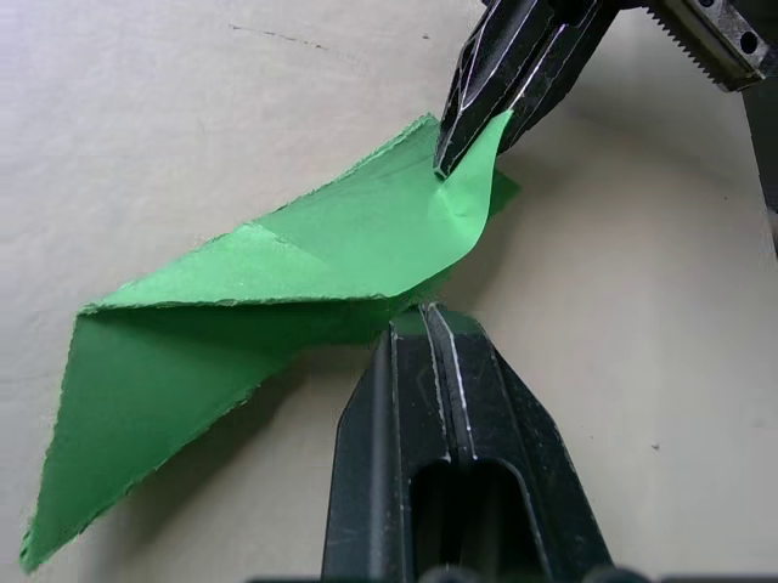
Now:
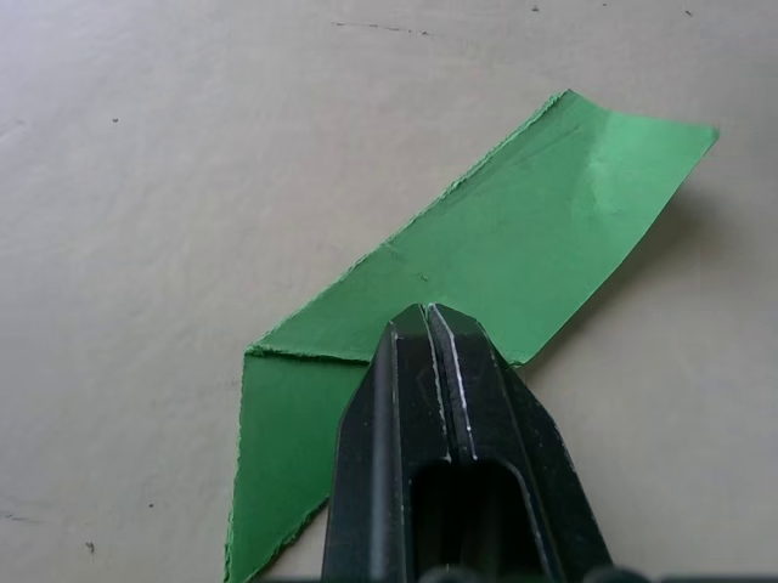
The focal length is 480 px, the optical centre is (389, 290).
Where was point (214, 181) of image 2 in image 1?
[88, 166]
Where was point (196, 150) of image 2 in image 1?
[73, 133]
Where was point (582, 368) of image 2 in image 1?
hidden
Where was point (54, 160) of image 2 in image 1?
out of view
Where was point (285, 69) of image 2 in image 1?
[176, 65]
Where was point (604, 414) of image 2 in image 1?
hidden
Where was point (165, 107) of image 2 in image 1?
[44, 87]
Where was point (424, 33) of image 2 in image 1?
[319, 46]
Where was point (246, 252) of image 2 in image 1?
[112, 237]
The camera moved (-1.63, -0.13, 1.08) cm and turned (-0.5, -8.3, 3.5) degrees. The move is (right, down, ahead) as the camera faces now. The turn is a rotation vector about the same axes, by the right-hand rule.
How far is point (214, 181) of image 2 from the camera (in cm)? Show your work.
Same point in image 1: (88, 166)
Lens distortion: small
With the camera's turn undone = (88, 166) rotated by (0.5, 8.3, -3.5) degrees = (170, 186)
Parallax in x = 170 − 214 = -44 px
Pixels from centre = 170 − 389 = -219 px
Depth = (focal length × move right − pixels from centre × move ahead) ÷ parallax = (480 × (-1.63) − (-219) × 1.08) ÷ (-44) = (-782.4 − (-236.52)) ÷ (-44) = -545.88 ÷ (-44) = 12.4 cm
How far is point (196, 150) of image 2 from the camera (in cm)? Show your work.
Same point in image 1: (73, 133)
Lens distortion: small
With the camera's turn undone = (73, 133) rotated by (0.5, 8.3, -3.5) degrees = (156, 157)
Parallax in x = 156 − 196 = -40 px
Pixels from centre = 156 − 389 = -233 px
Depth = (focal length × move right − pixels from centre × move ahead) ÷ parallax = (480 × (-1.63) − (-233) × 1.08) ÷ (-40) = (-782.4 − (-251.64)) ÷ (-40) = -530.76 ÷ (-40) = 13.3 cm
